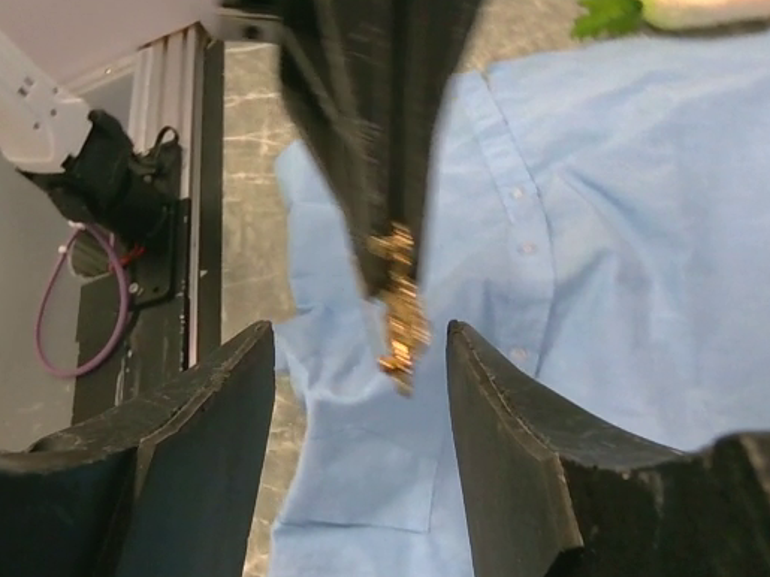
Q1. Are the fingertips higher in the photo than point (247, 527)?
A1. Yes

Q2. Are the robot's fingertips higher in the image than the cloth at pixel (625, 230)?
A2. No

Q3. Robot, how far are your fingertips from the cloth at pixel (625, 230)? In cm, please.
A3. About 33.6 cm

